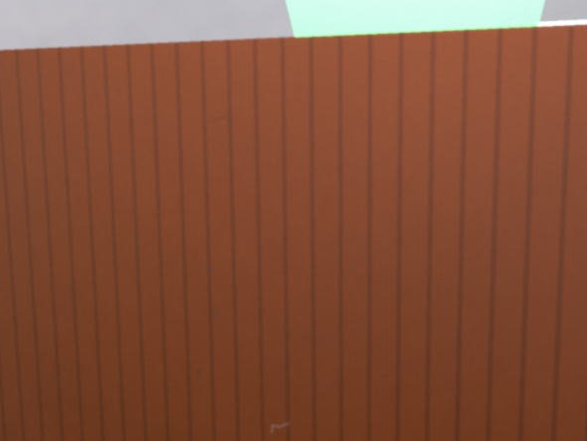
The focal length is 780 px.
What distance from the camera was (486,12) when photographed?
0.274 metres

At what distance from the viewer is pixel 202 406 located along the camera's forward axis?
0.253 metres

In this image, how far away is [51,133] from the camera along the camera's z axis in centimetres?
25.9

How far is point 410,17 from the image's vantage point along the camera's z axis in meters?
0.276

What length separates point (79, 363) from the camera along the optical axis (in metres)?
0.269

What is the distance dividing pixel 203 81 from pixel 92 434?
129mm

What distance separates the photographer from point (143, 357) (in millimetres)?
259

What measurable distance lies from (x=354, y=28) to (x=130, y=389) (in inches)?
5.81

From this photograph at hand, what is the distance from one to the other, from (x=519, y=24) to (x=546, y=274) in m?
0.106

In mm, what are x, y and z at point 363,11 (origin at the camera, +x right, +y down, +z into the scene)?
(25, -74, 277)

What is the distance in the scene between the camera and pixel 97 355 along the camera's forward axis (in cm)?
26.5

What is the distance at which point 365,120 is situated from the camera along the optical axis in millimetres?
219

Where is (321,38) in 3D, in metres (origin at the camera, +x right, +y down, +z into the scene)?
(0.008, -0.051, 0.220)

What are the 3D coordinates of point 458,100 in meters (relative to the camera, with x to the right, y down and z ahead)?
(0.044, -0.032, 0.209)

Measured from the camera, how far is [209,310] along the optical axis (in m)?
0.247
